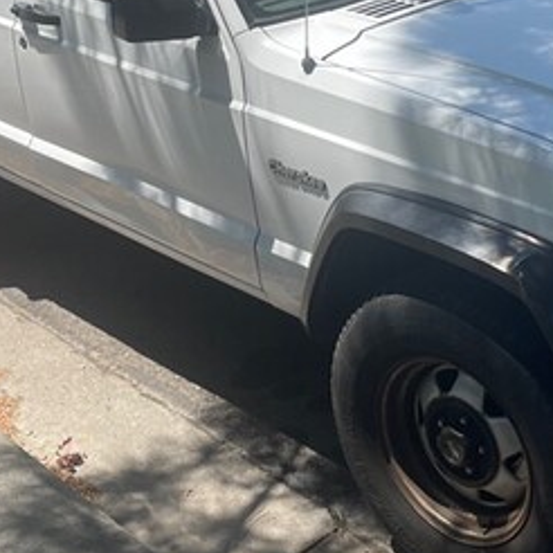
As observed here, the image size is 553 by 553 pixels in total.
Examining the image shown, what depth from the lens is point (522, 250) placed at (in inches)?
126

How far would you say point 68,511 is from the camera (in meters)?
4.23

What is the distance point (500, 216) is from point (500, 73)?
411 mm

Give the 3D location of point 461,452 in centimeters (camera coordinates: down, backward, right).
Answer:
(43, -363, 45)

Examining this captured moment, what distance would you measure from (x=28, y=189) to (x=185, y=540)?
5.25ft

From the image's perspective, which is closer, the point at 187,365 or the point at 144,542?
the point at 144,542

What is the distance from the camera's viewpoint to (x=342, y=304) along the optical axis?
12.6ft

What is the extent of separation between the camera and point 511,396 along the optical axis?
3.32m

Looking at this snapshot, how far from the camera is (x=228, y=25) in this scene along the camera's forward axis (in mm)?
3908

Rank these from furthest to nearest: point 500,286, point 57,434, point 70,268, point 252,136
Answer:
1. point 70,268
2. point 57,434
3. point 252,136
4. point 500,286

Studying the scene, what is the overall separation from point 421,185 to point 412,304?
0.28 metres

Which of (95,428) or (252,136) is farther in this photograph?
(95,428)

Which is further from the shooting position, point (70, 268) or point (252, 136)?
point (70, 268)

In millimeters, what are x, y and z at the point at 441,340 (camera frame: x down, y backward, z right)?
(148, -3421, 381)

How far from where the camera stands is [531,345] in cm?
332

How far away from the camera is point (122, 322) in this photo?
5447 millimetres

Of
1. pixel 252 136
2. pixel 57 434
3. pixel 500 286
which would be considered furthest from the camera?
pixel 57 434

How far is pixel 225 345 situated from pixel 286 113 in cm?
162

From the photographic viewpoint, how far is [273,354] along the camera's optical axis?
515cm

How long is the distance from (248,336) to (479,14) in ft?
6.03

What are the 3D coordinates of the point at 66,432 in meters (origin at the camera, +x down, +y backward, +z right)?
(0.48, -4.70, -0.65)

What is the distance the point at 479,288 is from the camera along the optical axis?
3409mm

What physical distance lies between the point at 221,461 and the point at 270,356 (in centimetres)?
72
